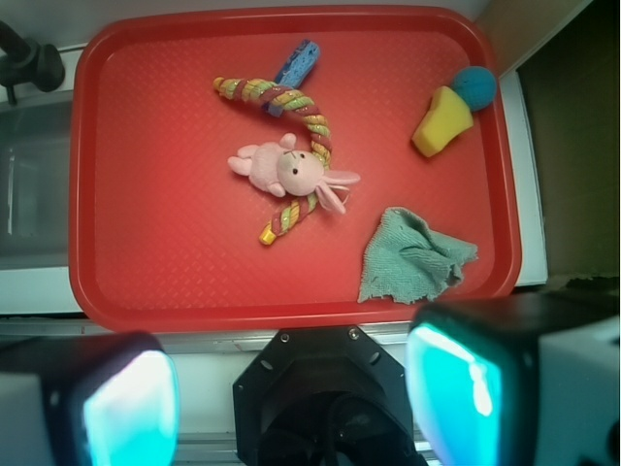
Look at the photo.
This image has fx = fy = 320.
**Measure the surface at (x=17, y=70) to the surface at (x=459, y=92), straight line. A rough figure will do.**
They're about 45cm apart.

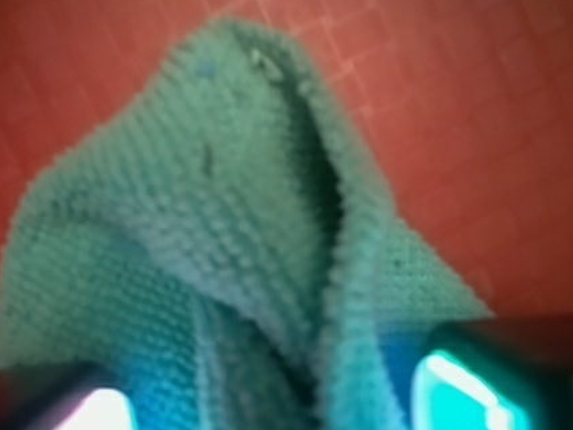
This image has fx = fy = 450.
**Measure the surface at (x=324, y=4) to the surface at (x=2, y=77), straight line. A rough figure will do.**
They're about 6cm apart.

